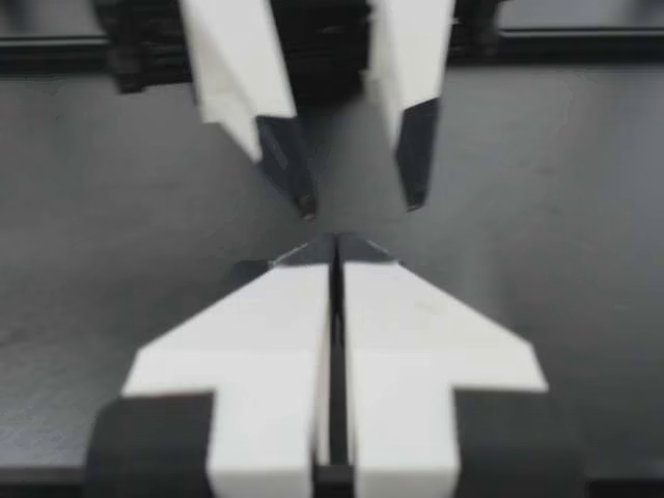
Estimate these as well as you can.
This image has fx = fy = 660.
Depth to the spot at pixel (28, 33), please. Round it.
around 60 cm
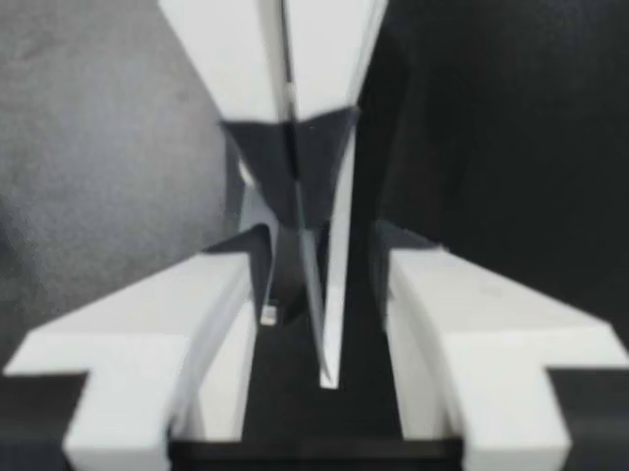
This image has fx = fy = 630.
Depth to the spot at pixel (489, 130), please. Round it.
around 33 cm
